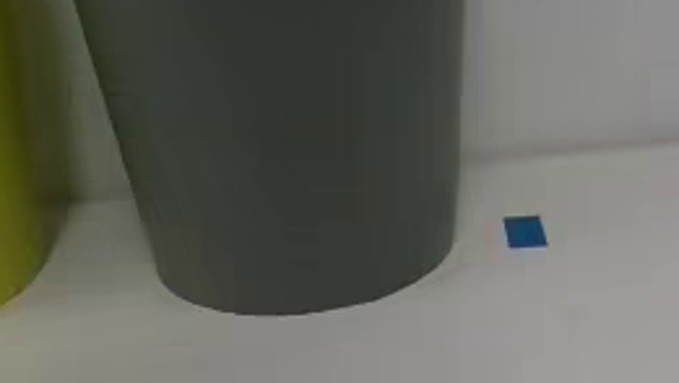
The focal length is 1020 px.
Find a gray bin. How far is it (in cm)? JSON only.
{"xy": [274, 19], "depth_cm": 40.1}
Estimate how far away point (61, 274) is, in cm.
54.8
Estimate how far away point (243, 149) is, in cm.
43.3
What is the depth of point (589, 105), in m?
0.61
